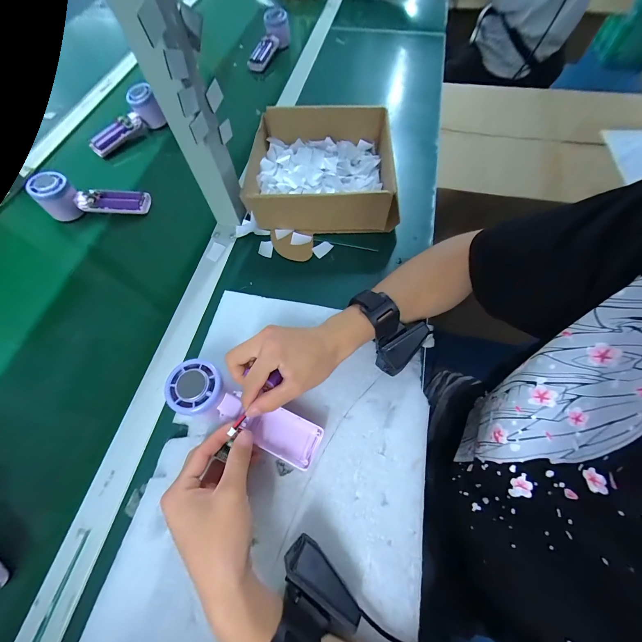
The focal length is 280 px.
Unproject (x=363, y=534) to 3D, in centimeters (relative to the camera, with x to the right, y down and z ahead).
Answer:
(4.0, 20.4, 27.0)

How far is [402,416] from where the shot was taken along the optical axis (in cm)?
31.6

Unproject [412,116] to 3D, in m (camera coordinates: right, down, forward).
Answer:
(0.178, -0.400, 0.553)

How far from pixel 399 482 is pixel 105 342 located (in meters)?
0.81

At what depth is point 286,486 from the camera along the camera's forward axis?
29.5 centimetres

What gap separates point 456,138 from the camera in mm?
641

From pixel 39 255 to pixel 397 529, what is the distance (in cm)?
85.3

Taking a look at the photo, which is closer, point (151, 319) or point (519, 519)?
point (519, 519)

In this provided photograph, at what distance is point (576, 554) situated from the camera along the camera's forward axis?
0.19 meters

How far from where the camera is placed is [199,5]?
3.753 ft

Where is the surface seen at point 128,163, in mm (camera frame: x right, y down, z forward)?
(-395, -322, 579)

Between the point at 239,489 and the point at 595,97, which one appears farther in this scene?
the point at 595,97

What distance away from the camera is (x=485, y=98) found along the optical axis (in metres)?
0.71

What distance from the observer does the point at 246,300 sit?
0.38 metres

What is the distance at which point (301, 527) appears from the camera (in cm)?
27.6

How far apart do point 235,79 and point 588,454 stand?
95.9 centimetres

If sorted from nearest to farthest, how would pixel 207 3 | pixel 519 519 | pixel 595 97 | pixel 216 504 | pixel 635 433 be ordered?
pixel 635 433 → pixel 216 504 → pixel 519 519 → pixel 595 97 → pixel 207 3

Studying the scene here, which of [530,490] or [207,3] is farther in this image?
[207,3]

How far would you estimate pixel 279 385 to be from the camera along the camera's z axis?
0.905 ft

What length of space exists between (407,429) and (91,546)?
1.129 feet

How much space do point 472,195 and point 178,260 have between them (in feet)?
2.36

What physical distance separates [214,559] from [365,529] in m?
0.14

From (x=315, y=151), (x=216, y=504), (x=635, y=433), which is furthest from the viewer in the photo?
(x=315, y=151)
